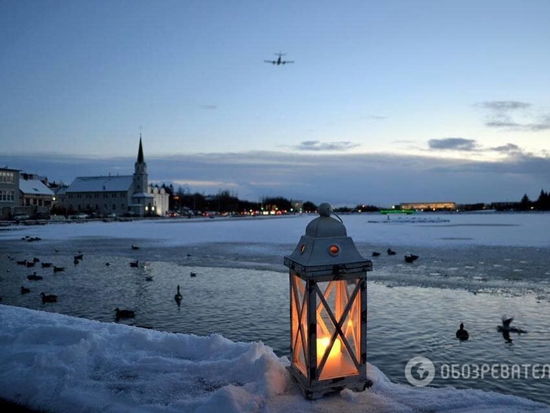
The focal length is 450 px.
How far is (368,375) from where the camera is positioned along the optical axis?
6867mm

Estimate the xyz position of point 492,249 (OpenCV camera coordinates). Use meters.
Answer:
(18.12, 3.62, 37.09)

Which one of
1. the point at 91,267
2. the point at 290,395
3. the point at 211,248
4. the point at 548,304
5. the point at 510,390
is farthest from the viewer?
the point at 211,248

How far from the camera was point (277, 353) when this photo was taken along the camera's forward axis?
1088cm

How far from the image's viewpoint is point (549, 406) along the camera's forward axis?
6.30 m

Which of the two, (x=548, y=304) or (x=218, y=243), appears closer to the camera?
(x=548, y=304)

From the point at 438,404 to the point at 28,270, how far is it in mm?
25956

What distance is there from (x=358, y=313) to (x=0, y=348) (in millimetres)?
6586

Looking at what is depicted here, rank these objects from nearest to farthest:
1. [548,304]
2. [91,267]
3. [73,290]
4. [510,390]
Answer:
[510,390], [548,304], [73,290], [91,267]

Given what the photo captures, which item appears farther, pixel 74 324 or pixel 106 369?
pixel 74 324

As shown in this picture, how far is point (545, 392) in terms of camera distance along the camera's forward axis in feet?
28.7

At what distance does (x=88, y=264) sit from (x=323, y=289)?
25.6 metres

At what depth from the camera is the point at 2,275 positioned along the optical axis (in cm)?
2425

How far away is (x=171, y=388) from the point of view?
667 cm

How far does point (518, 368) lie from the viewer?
1002 centimetres

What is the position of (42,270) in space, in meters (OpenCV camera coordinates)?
(-13.46, 3.71, 26.01)

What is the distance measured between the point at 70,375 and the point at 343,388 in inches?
166

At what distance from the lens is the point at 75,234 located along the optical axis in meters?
59.3

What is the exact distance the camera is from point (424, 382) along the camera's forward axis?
951cm

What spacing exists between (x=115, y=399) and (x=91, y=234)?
190 feet

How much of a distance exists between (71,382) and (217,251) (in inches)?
1197

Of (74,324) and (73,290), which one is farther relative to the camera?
(73,290)

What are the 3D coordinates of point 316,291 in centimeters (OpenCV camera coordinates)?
(54, 111, 583)
